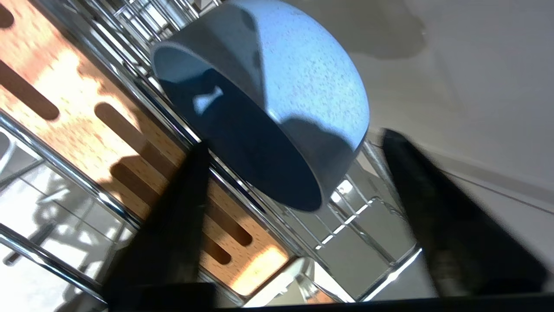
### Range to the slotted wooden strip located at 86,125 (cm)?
The slotted wooden strip located at 86,125 has a depth from the camera of 12.9 cm.

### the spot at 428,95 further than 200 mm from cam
yes

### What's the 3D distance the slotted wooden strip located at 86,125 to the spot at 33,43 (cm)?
The estimated distance from the spot at 33,43 to the slotted wooden strip located at 86,125 is 3.7 cm.

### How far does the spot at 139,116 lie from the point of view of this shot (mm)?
In camera coordinates, the spot at 139,116 has a depth of 134 mm.

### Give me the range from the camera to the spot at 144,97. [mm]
The distance from the camera to the spot at 144,97 is 134 mm.

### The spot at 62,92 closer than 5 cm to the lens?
no

